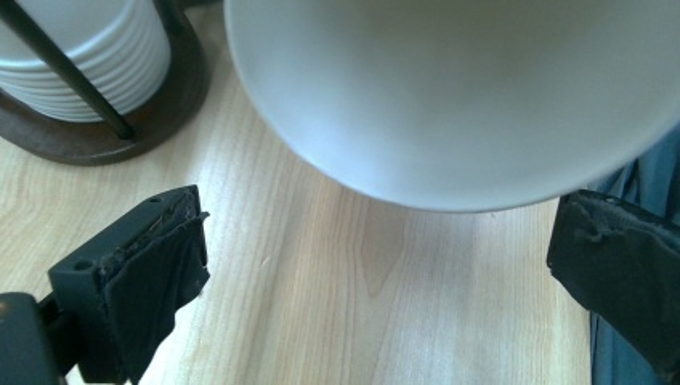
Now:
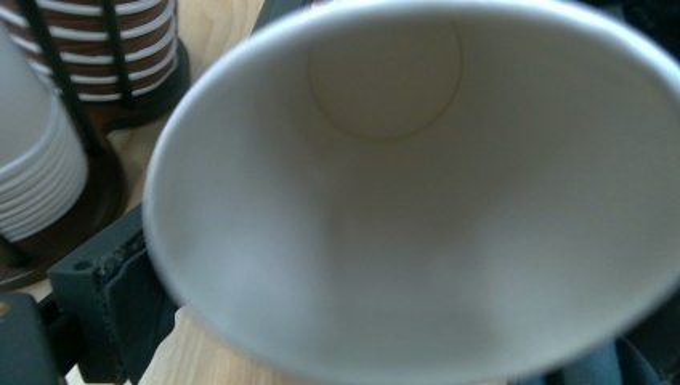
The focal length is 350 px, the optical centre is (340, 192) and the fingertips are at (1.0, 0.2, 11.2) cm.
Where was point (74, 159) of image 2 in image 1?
[158, 33]
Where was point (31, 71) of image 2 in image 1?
out of view
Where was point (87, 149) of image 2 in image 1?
[167, 26]
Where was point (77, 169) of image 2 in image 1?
[162, 44]
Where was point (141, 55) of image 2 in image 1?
out of view
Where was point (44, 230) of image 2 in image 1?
[143, 105]
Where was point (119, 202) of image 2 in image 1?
[202, 83]
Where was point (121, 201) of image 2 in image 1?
[203, 81]
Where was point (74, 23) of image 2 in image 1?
out of view
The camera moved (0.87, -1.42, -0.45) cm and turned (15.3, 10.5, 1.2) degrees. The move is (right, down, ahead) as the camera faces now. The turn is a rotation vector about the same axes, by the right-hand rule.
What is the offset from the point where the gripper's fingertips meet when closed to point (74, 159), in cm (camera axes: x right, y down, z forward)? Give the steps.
Same point in image 1: (158, 33)
Lens distortion: small
Without the rotation = (158, 33) rotated by (-15.3, -10.5, -1.2) degrees = (85, 129)
Parallax in y = 129 - 159 = -30 px
Pixels from centre = 129 - 192 = -63 px
Depth = (focal length * move down - pixels from centre * move ahead) / parallax = (350 * (-1.42) - (-63) * (-0.45)) / (-30) = (-497 - 28.35) / (-30) = -525.35 / (-30) = 17.5 cm
Right of the camera ≈ -13.5 cm
Down from the camera ≈ -1.7 cm
Offset = (right, down, depth) - fingertips = (-13.5, -1.7, 17.5) - (1.0, 0.2, 11.2) = (-14.5, -1.9, 6.3) cm
Between the fingers? no
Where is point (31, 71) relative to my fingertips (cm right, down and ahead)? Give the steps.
Same point in image 1: out of view, so can't triangulate
Depth by eye ≈ 13.5 cm
Right of the camera ≈ -12.1 cm
Down from the camera ≈ -4.7 cm
Offset = (right, down, depth) - fingertips = (-12.1, -4.7, 13.5) - (1.0, 0.2, 11.2) = (-13.1, -4.9, 2.3) cm
Between the fingers? no
